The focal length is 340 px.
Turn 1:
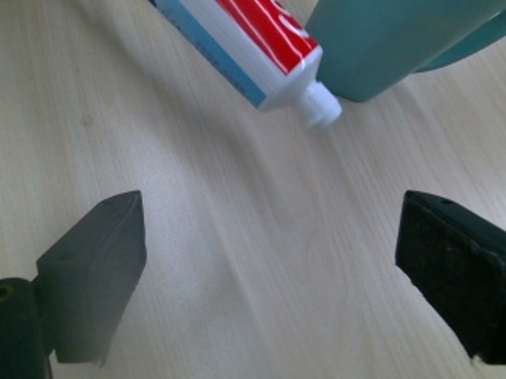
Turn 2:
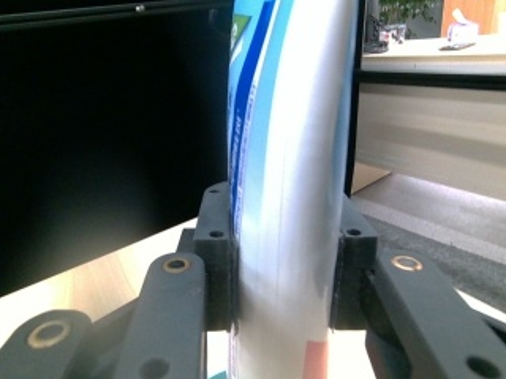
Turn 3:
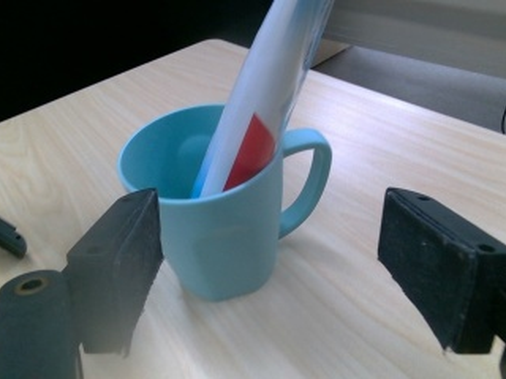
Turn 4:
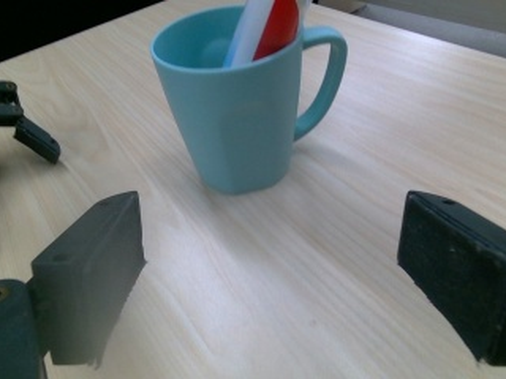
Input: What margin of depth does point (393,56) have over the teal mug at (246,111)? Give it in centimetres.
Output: 17.3
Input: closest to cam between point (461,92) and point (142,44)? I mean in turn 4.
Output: point (461,92)
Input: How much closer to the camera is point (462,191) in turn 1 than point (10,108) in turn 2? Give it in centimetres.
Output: 53.6
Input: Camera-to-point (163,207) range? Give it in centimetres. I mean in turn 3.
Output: 15.3
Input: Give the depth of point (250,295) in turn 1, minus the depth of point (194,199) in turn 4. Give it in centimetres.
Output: -7.8
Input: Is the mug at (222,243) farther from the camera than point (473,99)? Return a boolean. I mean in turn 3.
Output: False
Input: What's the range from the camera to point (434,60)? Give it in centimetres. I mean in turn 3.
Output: 140.3
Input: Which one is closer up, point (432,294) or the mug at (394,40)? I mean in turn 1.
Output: point (432,294)
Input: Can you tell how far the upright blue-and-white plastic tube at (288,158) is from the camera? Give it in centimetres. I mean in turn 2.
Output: 6.3
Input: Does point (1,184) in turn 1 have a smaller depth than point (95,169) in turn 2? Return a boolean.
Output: True
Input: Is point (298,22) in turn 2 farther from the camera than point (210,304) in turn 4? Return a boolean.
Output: False
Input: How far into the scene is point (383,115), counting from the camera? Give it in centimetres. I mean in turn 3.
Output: 36.6
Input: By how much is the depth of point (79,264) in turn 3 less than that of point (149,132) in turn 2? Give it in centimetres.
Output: 89.2
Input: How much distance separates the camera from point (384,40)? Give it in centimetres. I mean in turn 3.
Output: 148.7
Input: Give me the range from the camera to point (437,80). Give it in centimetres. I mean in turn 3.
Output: 177.6
